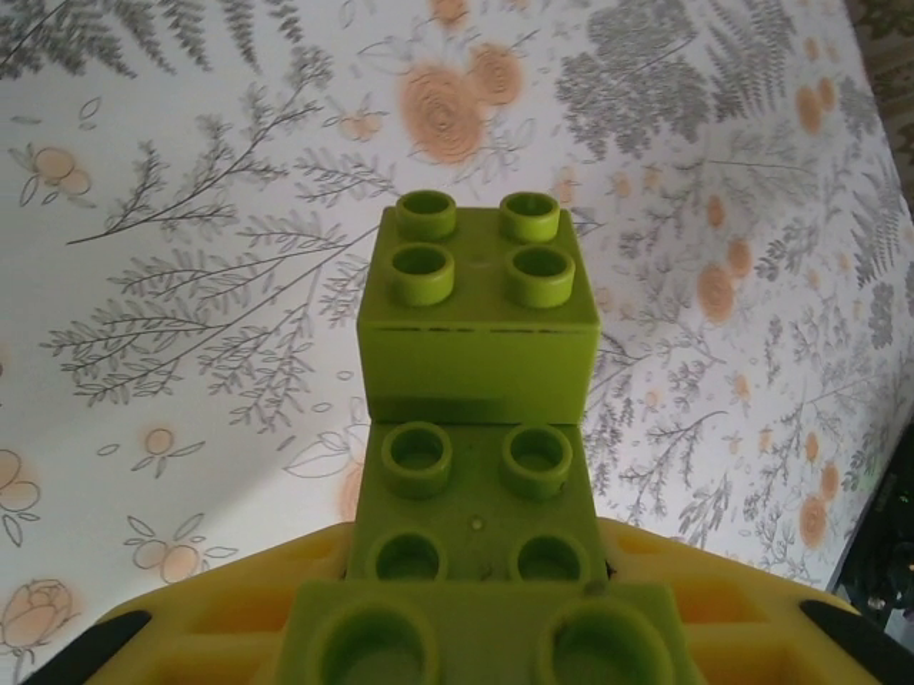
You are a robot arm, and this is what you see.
Operator: Estimate the sideways and vertical offset of the green toy block at (480, 321) from the gripper's line of sight. Measure in centimeters. Round it.
Robot: Right by 0 centimetres, then up by 4 centimetres.
Operator: How much distance separates the camera from the green toy block at (480, 321) in centimeters? Round it.
Robot: 7 centimetres.
